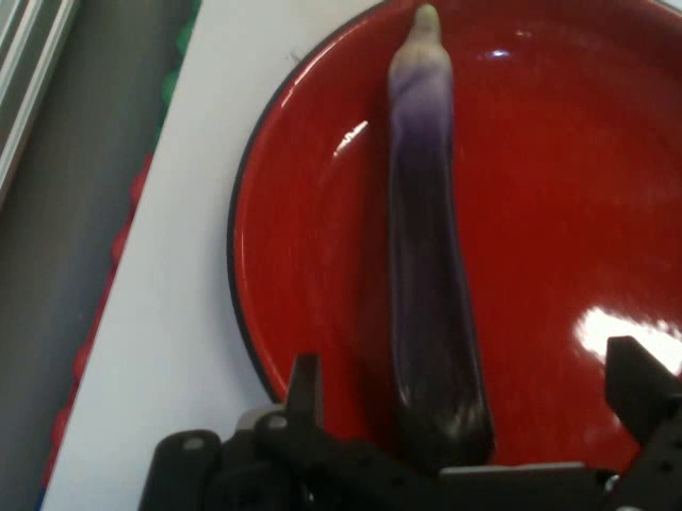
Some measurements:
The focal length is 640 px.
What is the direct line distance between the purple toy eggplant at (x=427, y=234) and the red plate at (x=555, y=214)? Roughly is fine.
7cm
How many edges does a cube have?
A cube has twelve edges.
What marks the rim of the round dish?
Its rim has a thin dark edge.
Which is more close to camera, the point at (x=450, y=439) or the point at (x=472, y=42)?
the point at (x=450, y=439)
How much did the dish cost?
I can't tell its price from the photo.
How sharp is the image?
Slightly soft and grainy
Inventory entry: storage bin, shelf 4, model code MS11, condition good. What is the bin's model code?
The bin's model code is MS11.
